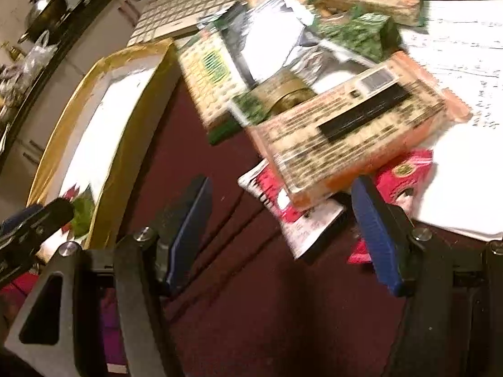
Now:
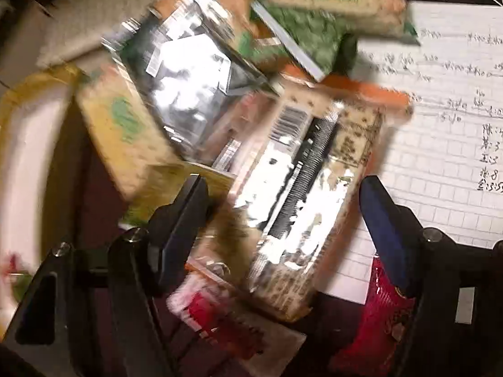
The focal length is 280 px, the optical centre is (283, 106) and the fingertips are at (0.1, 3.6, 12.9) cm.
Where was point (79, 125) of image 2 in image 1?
[171, 77]
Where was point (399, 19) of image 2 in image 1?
[412, 10]
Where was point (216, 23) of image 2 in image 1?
[290, 9]
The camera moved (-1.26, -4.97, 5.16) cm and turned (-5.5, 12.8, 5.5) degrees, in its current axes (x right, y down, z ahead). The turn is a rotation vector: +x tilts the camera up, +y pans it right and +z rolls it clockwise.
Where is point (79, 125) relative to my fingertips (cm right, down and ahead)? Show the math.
In image 1: (171, 77)
Lens distortion: too large to triangulate
Estimated depth ~ 17.3 cm
Right of the camera ~ -15.7 cm
Down from the camera ~ 1.4 cm
From the fingertips = (right, down, depth) - fingertips = (-15.7, 1.4, 17.3) - (0.1, 3.6, 12.9) = (-15.8, -2.2, 4.4) cm
Is that point where the fingertips would close? no
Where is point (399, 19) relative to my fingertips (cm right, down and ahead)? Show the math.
In image 1: (412, 10)
Lens distortion: too large to triangulate
Estimated depth ~ 13.5 cm
Right of the camera ~ 6.2 cm
Down from the camera ~ -4.6 cm
From the fingertips = (right, down, depth) - fingertips = (6.2, -4.6, 13.5) - (0.1, 3.6, 12.9) = (6.1, -8.2, 0.6) cm
Is that point where the fingertips would close? no
